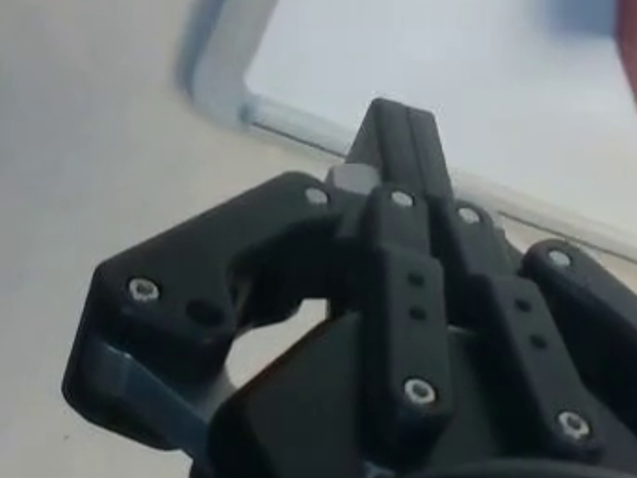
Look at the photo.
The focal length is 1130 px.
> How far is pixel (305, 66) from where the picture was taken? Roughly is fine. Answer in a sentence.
Measured from the camera, pixel (305, 66) is 39 centimetres away.
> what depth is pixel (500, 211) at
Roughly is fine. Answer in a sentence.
The distance between the lens and pixel (500, 211) is 42 centimetres.
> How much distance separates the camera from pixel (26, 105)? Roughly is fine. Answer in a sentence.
The estimated depth of pixel (26, 105) from the camera is 41 centimetres.
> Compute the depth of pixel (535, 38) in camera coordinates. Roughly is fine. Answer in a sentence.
The z-distance from the camera to pixel (535, 38) is 39 centimetres.
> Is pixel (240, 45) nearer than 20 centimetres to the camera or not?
no
